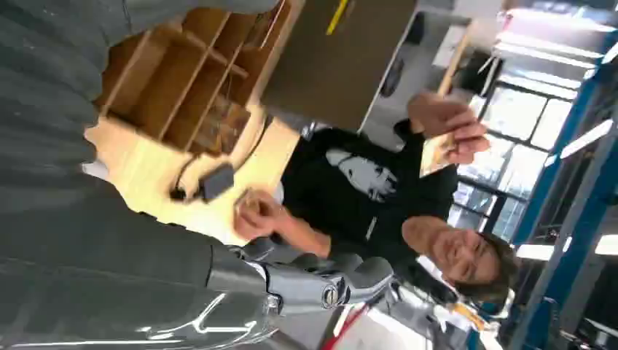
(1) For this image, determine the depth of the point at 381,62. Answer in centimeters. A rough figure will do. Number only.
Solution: 47
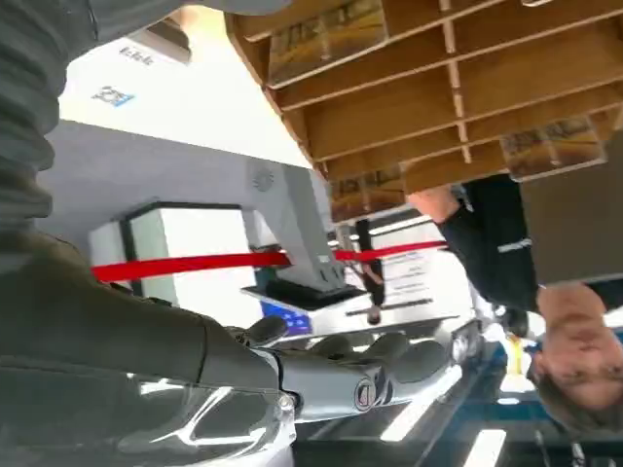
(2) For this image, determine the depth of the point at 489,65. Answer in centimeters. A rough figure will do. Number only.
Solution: 30
